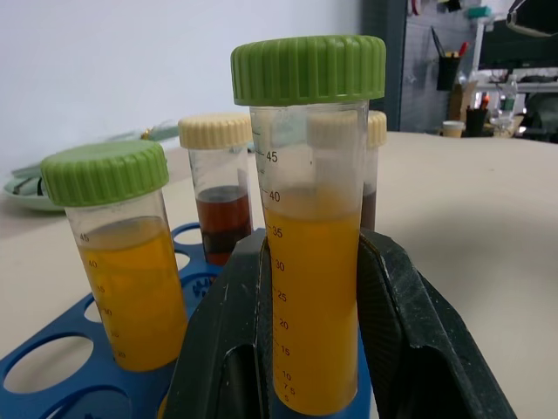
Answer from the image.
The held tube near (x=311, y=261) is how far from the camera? 8.2 centimetres
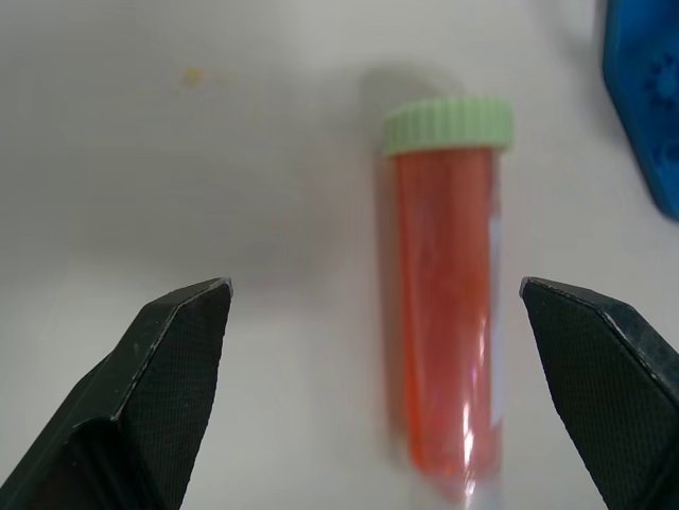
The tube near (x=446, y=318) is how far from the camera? 11.8 centimetres
